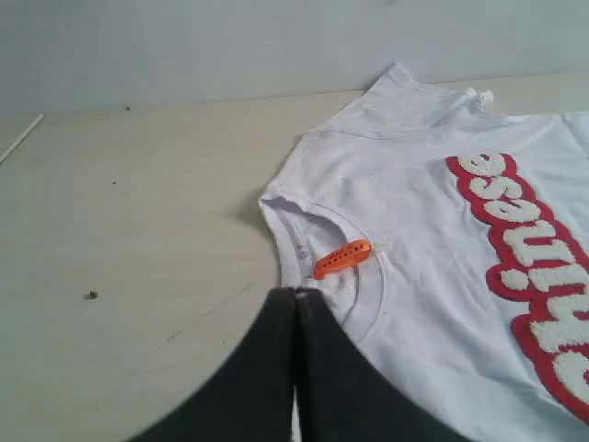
Camera-to-tag range? Use m. If it isn't there, say "null". 0.358 m or so.
